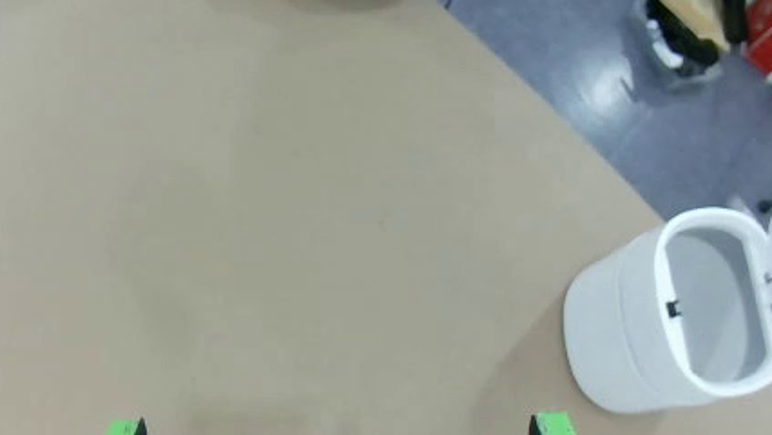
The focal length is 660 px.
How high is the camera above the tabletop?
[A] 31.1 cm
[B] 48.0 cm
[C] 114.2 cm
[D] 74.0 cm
B
